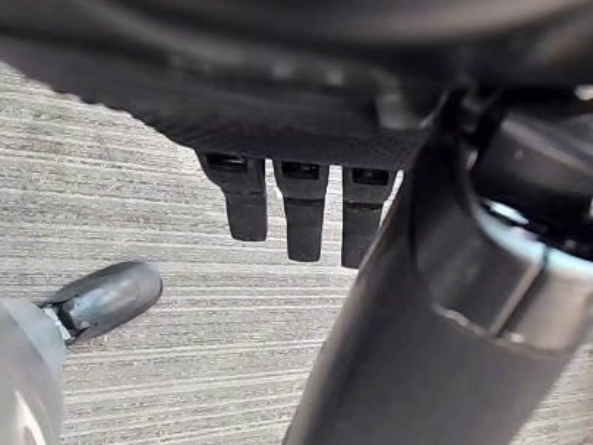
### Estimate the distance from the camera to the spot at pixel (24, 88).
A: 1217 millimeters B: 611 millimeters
B

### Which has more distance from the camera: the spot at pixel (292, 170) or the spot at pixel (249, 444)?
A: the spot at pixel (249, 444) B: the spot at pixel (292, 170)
A

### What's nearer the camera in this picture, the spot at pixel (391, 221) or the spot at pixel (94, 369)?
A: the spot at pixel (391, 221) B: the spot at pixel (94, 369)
A

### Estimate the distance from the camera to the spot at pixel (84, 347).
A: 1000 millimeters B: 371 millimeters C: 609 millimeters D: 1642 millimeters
C

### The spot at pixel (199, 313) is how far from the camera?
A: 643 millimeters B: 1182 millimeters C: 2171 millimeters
A

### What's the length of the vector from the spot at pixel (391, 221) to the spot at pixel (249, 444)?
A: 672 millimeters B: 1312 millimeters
A

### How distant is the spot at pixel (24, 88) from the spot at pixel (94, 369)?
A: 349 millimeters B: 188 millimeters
A

